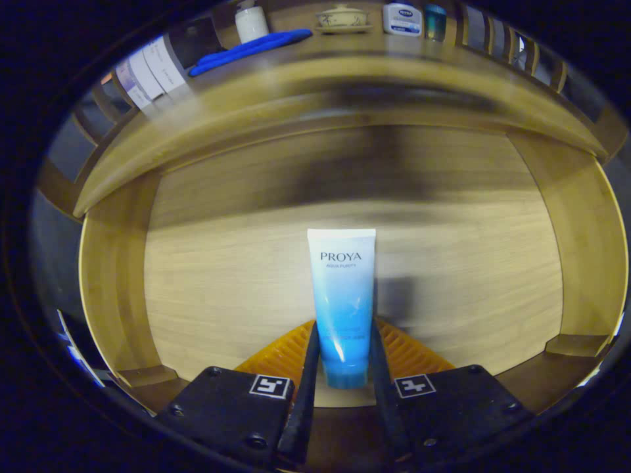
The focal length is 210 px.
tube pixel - (342, 295)
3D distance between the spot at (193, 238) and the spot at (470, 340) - 28.2 cm
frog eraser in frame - NO
